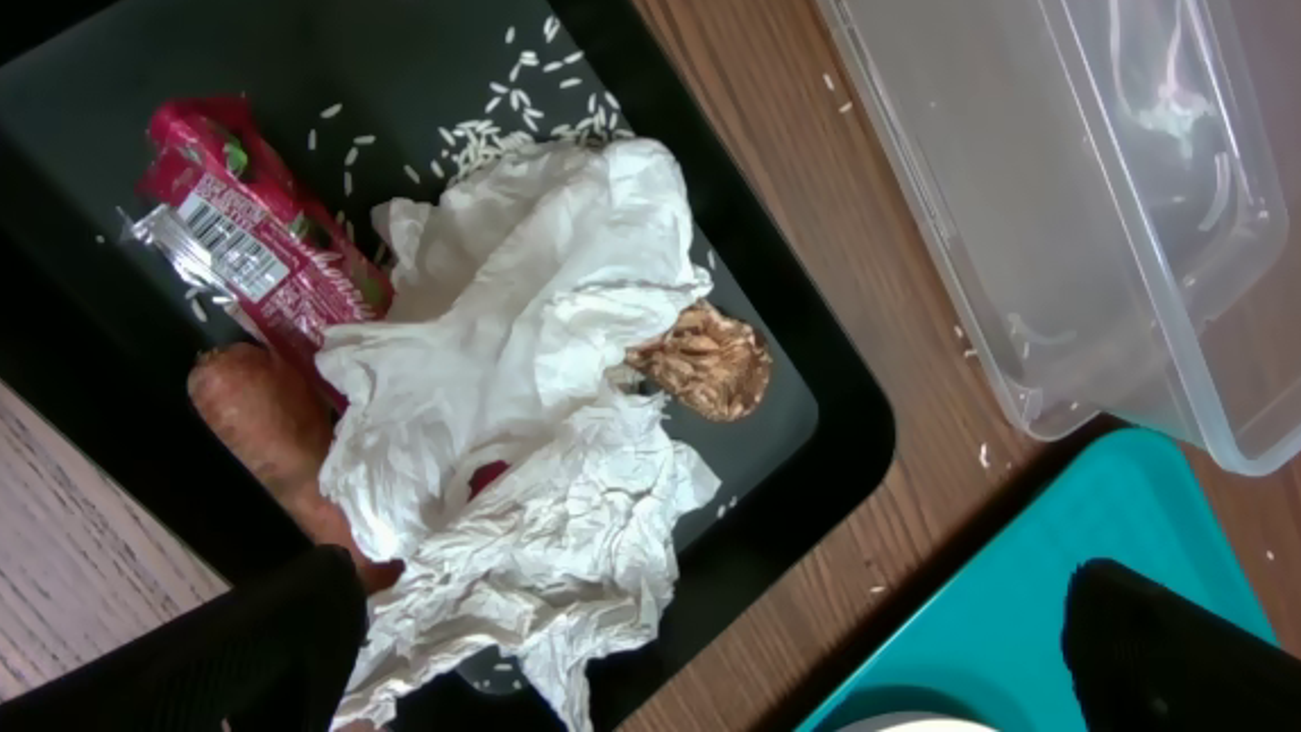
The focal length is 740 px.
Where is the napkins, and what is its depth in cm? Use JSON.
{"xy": [533, 390], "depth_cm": 22.5}
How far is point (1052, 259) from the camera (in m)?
0.250
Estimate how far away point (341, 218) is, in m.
0.226
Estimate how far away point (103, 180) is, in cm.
20.6
